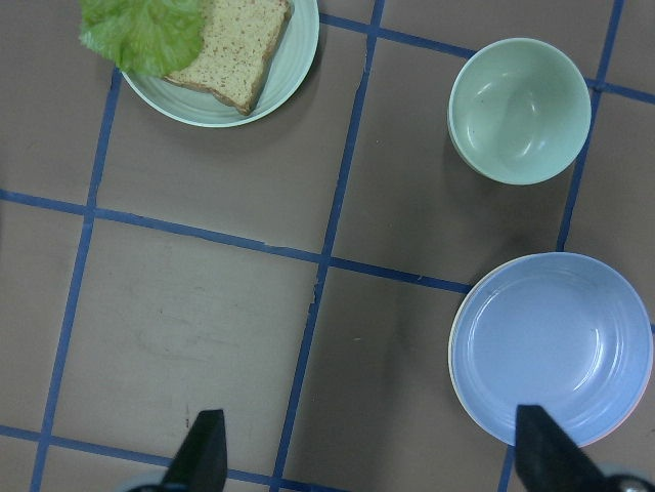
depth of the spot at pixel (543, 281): 49 centimetres.
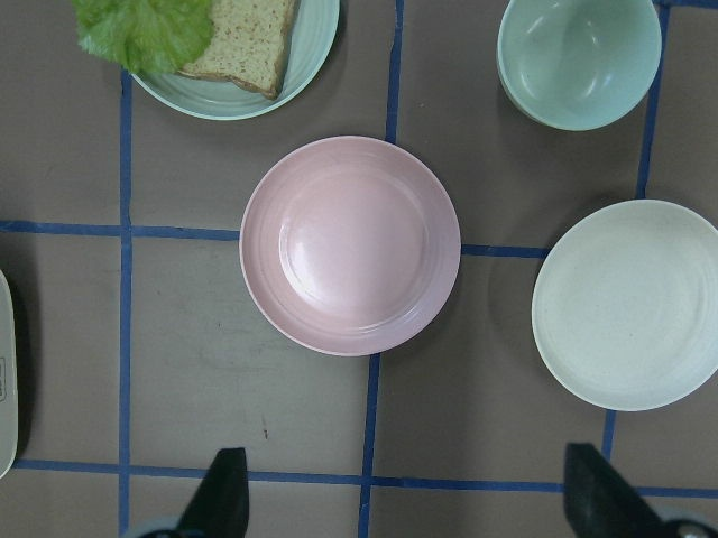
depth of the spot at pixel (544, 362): 48 centimetres.
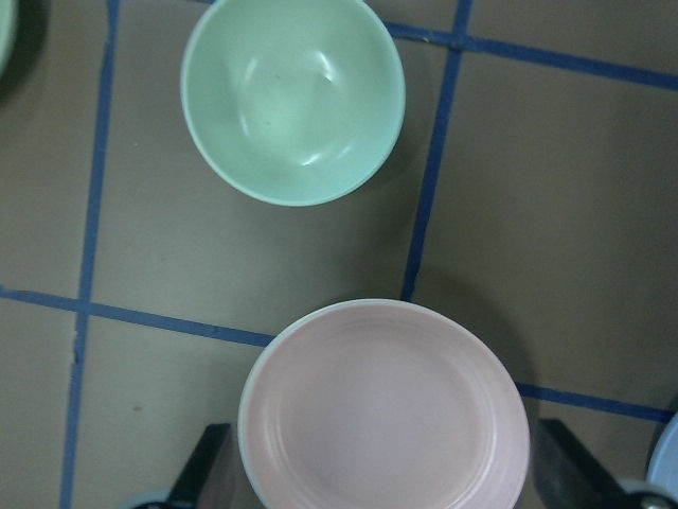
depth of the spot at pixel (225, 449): 14 centimetres.
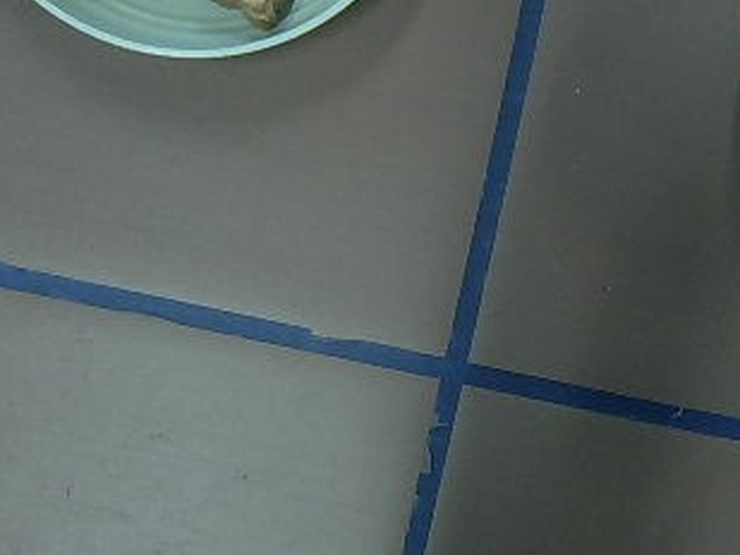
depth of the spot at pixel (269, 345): 48 centimetres.
